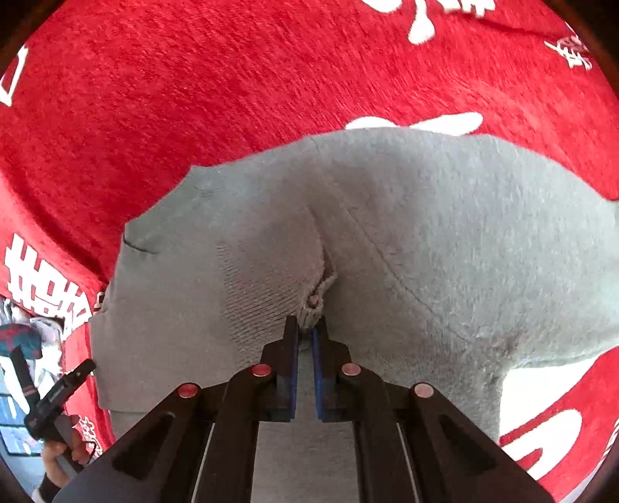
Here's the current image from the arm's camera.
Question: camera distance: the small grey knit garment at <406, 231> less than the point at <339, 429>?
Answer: no

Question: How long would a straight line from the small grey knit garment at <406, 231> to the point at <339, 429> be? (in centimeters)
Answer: 12.1cm

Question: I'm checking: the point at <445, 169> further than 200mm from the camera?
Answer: no

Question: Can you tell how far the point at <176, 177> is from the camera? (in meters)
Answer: 0.206m

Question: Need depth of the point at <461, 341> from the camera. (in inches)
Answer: 4.0in

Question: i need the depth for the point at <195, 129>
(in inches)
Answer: 6.9in

